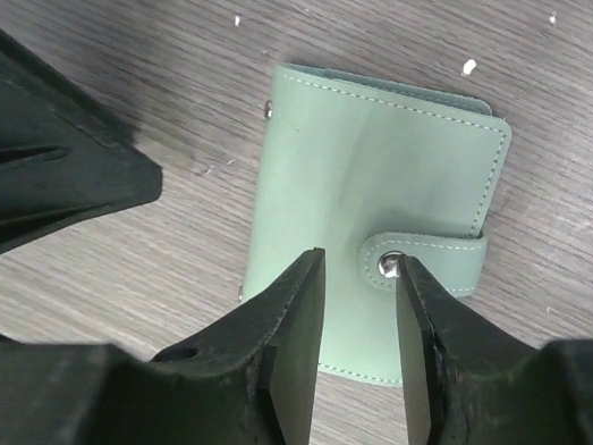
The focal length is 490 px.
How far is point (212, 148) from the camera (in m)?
0.183
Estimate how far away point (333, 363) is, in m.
0.182
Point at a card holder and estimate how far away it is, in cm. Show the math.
Position in the image: (384, 151)
Opposite edges: (255, 207), (484, 253)
Size in the image = √((484 − 255)² + (253 − 207)²) = 234 px
Physical size ≈ 8.0 cm
Depth = focal length × physical size / size in the image = 490 × 8.0 / 234 = 16.8 cm
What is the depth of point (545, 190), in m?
0.170
